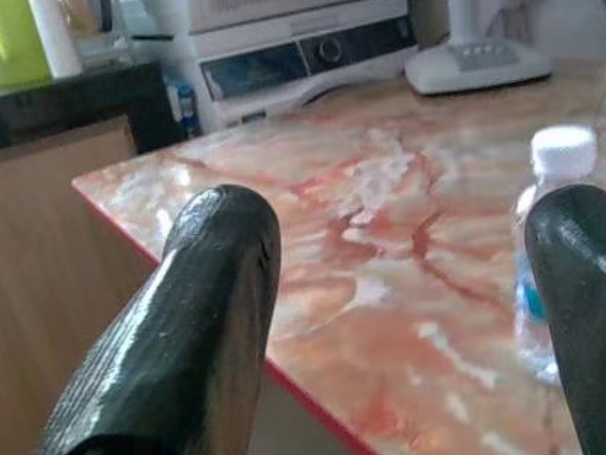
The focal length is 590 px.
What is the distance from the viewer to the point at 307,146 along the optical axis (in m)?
0.811

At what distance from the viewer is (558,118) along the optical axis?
714 millimetres

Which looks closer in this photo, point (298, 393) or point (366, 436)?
point (366, 436)

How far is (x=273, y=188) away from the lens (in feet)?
2.224

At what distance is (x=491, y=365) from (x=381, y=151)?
42.1cm

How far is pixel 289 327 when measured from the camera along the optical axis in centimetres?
41.6

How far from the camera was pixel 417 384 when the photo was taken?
0.335 metres

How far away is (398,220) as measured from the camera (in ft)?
1.754

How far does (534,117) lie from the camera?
2.423 feet

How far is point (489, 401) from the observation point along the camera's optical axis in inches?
12.24

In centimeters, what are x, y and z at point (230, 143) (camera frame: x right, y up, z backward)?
(-10.7, 12.8, -90.5)

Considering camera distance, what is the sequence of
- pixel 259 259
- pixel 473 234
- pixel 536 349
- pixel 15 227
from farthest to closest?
pixel 15 227 > pixel 473 234 > pixel 536 349 > pixel 259 259

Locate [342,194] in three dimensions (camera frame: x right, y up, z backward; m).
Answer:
(0.042, 0.035, -0.617)

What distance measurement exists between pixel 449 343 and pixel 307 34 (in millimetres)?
1006

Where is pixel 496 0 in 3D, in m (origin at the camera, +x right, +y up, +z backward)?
(0.404, 0.475, -1.180)

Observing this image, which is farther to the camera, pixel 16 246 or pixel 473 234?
pixel 16 246

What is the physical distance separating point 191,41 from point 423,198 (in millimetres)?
738

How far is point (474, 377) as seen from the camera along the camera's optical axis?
1.085 feet

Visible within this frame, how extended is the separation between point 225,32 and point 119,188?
508mm

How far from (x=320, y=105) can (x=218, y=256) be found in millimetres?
970

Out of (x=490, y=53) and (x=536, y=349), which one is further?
(x=490, y=53)

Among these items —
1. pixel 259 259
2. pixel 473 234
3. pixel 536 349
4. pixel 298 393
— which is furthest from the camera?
pixel 473 234

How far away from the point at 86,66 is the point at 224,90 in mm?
277
